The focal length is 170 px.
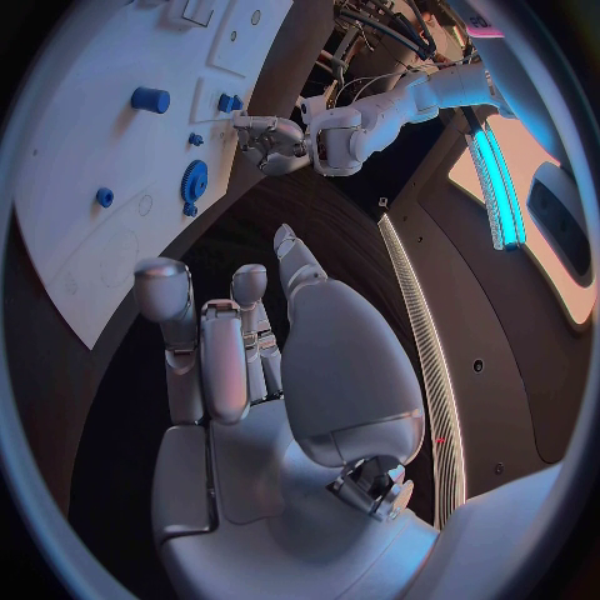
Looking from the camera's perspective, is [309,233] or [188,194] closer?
[188,194]

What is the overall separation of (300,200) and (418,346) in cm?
163.0

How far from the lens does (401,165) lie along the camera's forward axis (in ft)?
6.59

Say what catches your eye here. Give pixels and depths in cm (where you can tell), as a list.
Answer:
- lit cyan strip light (494, 175)
- ribbed floor rail (423, 363): 129.2 cm

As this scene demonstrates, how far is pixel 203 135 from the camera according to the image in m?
0.19

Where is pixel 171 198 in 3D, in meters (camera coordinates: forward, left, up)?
(0.194, 0.183, 0.122)

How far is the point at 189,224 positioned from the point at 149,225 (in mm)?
113

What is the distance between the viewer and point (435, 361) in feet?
3.85

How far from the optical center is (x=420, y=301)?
1.52 m

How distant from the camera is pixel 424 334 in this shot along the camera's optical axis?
4.521ft

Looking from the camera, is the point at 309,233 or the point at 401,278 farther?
the point at 401,278

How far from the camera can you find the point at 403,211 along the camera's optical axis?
6.982 feet

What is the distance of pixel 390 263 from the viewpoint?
204.9 cm

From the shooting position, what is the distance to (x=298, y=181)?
167.5 centimetres

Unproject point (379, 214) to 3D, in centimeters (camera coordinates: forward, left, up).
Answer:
(262.1, -148.7, 122.0)

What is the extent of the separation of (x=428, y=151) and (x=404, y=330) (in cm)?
231.7

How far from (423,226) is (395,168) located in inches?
39.34

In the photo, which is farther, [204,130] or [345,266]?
[345,266]
